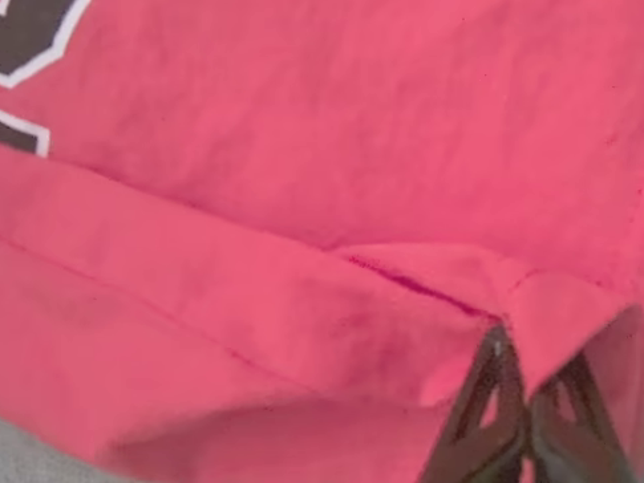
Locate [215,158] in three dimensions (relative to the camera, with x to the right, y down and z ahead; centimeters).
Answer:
(-2.0, -1.6, 14.4)

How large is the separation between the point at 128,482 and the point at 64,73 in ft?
0.305

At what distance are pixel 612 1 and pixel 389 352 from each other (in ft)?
0.230

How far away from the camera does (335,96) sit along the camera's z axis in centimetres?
12.9

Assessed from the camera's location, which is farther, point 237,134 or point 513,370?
point 237,134

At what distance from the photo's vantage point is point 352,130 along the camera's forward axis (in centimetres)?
12.7

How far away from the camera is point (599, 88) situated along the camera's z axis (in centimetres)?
10.2

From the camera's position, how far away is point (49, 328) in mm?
161

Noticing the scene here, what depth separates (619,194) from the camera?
0.101m

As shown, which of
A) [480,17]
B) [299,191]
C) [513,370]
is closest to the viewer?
[513,370]

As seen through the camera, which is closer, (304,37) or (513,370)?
(513,370)

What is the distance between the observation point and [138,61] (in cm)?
15.2

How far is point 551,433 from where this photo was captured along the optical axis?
0.237 ft

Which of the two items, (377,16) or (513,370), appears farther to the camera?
(377,16)

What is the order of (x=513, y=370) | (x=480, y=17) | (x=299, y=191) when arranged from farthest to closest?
(x=299, y=191) > (x=480, y=17) > (x=513, y=370)

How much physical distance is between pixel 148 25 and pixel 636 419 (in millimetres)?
124

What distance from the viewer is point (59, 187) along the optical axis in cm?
15.7

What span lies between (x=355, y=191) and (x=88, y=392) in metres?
0.071

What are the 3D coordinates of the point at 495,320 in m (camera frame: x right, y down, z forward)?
(0.027, 0.013, 0.102)

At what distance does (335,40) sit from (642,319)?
0.076 metres

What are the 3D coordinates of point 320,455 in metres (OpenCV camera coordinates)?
(0.000, 0.042, 0.133)

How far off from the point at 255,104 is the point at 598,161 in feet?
0.223

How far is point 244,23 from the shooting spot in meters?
0.140
